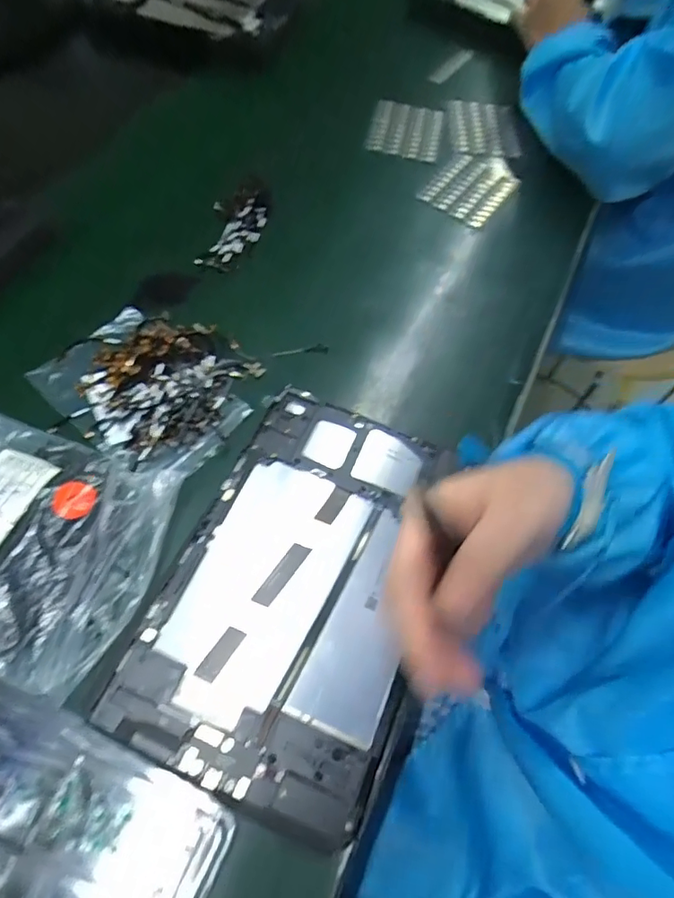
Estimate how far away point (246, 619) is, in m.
0.316
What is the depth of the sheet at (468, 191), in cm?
55.9
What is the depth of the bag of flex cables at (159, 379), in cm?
40.4
